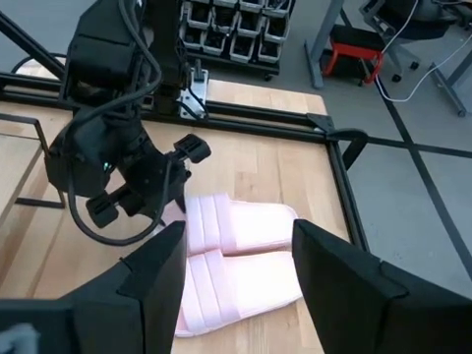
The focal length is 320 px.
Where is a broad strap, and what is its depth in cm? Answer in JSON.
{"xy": [209, 311], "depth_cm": 40.4}
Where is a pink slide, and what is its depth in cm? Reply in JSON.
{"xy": [238, 286], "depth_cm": 43.9}
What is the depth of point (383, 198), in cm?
176.8
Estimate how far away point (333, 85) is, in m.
2.470
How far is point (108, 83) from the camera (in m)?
0.325
